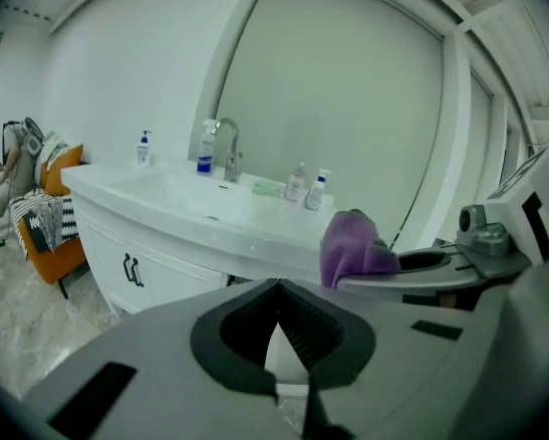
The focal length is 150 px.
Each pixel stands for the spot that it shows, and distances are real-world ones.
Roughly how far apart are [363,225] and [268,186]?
520mm

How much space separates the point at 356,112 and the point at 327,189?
0.517 metres

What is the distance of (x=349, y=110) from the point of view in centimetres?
70.8

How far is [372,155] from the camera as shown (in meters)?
0.812

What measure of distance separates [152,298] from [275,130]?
3.191ft

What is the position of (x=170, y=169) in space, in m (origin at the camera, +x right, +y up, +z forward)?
(-0.493, 0.230, 0.607)

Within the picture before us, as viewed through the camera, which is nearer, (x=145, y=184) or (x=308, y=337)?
(x=308, y=337)

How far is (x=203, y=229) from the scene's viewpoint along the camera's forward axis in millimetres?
262

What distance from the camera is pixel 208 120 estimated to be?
0.527 meters

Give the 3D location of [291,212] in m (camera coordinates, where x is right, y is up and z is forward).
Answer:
(0.062, 0.027, 0.543)

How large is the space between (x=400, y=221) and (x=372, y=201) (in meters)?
0.363

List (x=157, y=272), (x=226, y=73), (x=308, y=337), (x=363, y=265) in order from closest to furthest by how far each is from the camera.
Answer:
(x=308, y=337) → (x=363, y=265) → (x=157, y=272) → (x=226, y=73)

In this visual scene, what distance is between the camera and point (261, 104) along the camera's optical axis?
2.352 feet

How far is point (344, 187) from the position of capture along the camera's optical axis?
901 millimetres

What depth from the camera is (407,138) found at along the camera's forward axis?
74.9 cm

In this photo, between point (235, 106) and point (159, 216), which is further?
point (235, 106)

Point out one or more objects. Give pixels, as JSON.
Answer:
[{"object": "cloth", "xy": [354, 245]}]

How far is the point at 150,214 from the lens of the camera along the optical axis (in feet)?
0.838
